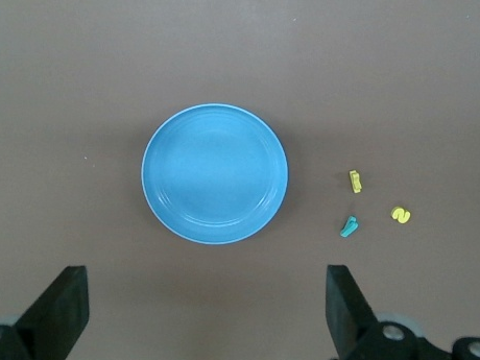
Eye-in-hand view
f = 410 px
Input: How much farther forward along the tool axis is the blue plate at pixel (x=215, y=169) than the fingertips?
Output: Approx. 403 millimeters.
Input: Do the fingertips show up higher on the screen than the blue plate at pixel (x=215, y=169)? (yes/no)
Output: No.
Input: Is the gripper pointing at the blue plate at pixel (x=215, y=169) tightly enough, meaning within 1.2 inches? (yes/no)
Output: No.
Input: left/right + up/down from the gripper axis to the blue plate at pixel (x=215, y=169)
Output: Left 16 millimeters, down 41 millimeters.
